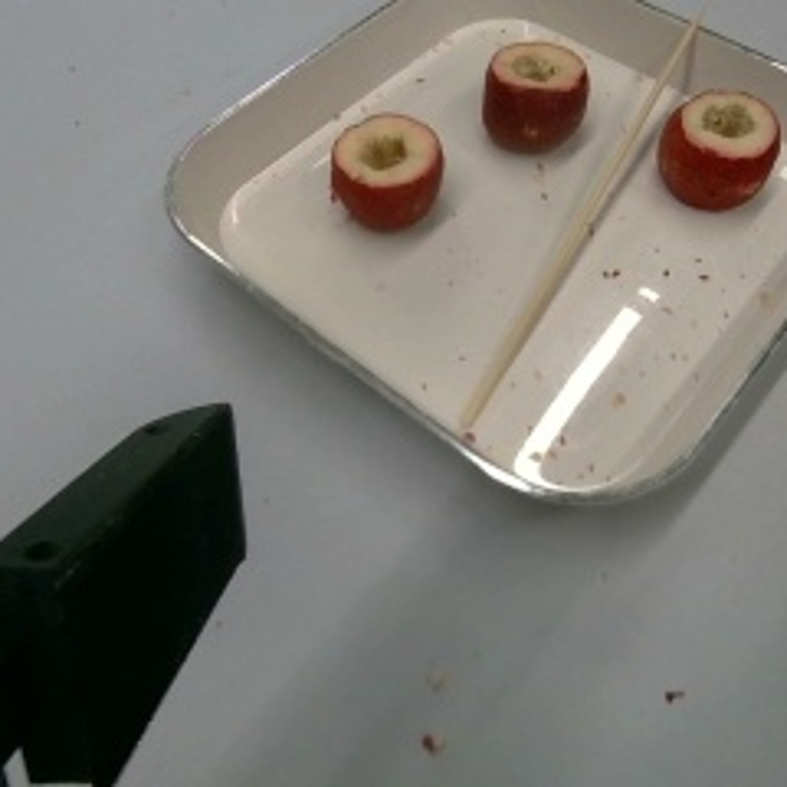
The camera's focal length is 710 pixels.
<question>How wide does the hand have to open to take the red cored fruit slice located at [719, 142]? (Unit: inches)</question>
<answer>1.1 inches.</answer>
<question>If I'm looking through this camera, how far away is the red cored fruit slice located at [719, 142]? (Unit: inches)</question>
<answer>7.1 inches.</answer>
<question>Please compute the straight-line distance between the tray located at [677, 306] and the red cored fruit slice located at [719, 142]. (Unit: inches)</question>
<answer>1.7 inches.</answer>
